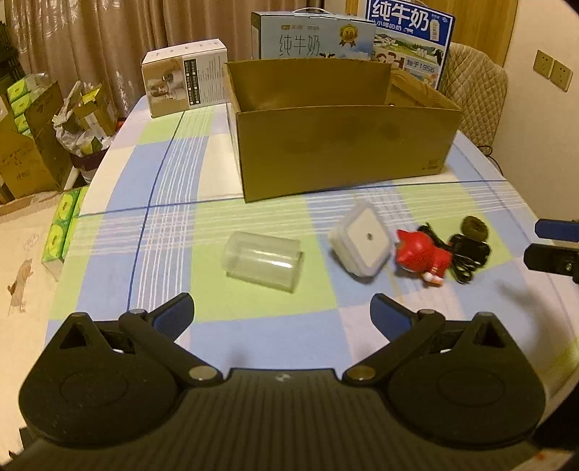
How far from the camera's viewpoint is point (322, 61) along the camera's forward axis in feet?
1.359

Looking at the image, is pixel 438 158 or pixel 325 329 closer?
pixel 325 329

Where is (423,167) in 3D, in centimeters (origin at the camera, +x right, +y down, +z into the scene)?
(22.7, -10.0, 38.6)

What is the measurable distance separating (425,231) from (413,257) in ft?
0.197

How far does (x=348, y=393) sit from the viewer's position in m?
0.052

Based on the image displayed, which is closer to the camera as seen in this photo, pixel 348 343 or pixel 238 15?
pixel 348 343

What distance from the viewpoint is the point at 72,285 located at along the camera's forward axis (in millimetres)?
254

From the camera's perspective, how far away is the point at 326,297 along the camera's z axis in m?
0.266

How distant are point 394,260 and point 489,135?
94.3 cm

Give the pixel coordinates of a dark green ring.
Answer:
(474, 226)

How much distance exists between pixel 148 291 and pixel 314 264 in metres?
0.184

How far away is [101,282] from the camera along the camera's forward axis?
10.32 inches

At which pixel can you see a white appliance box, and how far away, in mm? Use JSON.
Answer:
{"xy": [184, 78], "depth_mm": 470}

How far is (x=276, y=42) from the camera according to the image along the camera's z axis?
470 mm

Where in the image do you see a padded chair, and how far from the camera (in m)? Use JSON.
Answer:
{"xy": [474, 98], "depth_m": 0.679}

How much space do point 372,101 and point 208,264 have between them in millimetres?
458

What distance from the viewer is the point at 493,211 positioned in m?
0.357

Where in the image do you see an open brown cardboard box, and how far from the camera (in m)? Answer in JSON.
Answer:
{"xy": [340, 152], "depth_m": 0.321}

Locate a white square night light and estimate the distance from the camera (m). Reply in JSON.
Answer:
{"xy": [363, 242], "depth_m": 0.264}

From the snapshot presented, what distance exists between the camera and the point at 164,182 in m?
0.377

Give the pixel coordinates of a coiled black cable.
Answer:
[466,253]

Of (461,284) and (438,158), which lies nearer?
(461,284)

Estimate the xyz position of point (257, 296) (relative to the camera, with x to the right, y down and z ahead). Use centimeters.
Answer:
(-2.5, 6.7, 26.5)
